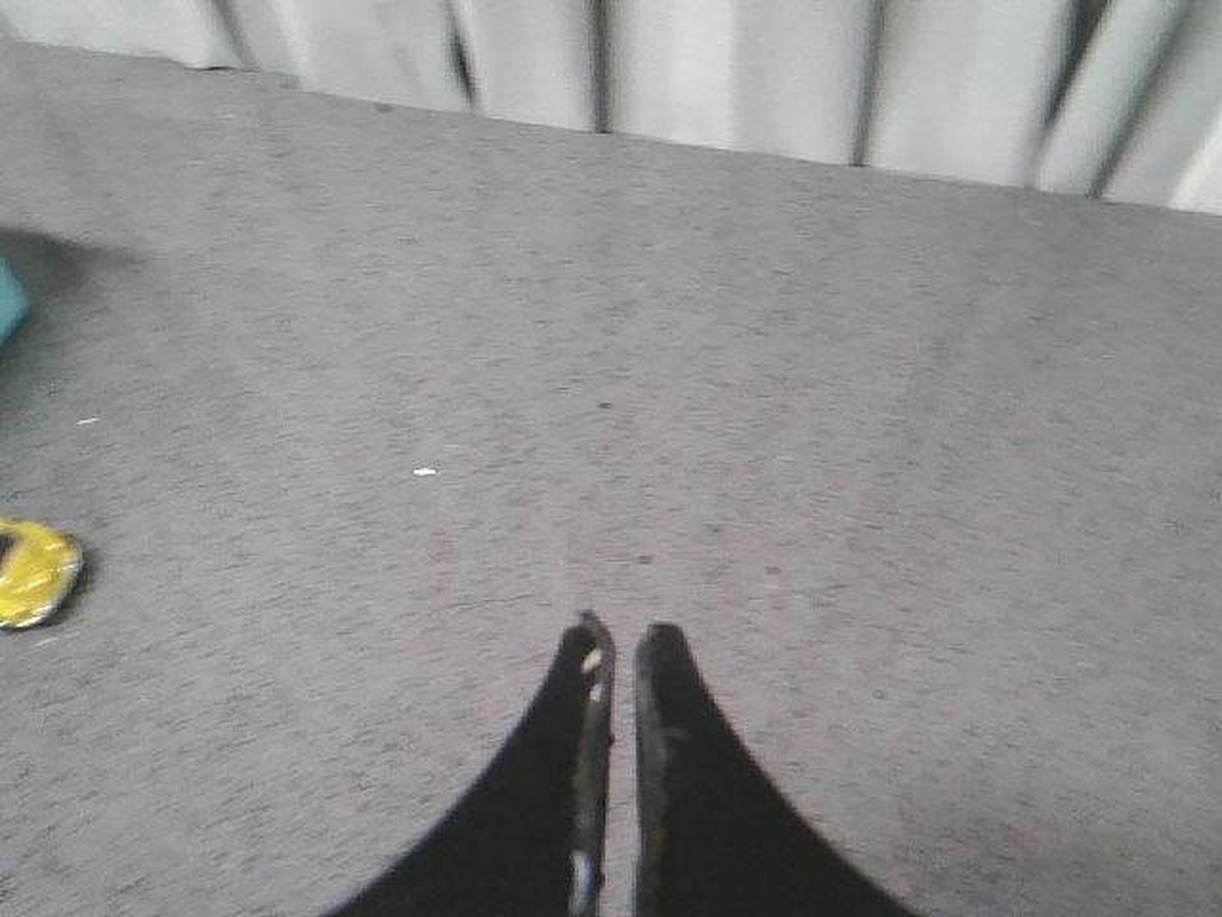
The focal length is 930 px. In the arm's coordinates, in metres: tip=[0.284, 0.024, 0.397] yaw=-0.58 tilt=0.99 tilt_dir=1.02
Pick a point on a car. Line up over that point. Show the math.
Car: at (41, 558)
Spot straight below the gripper: below the picture
Gap right in the picture ≈ -0.271 m
Gap up in the picture ≈ 0.169 m
Picture right, in the arm's axes = (cos(yaw), sin(yaw)) = (cos(-0.58), sin(-0.58)) = (0.836, -0.548)
Picture up, in the arm's axes = (-sin(yaw), cos(yaw)) = (0.548, 0.836)
Move = gap right · picture right + gap up · picture up = -0.271 · (0.836, -0.548) + 0.169 · (0.548, 0.836) = (-0.134, 0.290) m
New position = tip + move = (0.284, 0.024) + (-0.134, 0.290) = (0.150, 0.314) m
Distance to move = √((-0.134)² + 0.290²) = 0.319 m
Lined up to begin with (within 0.02 m)? 0.319 ≥ 0.02, so no
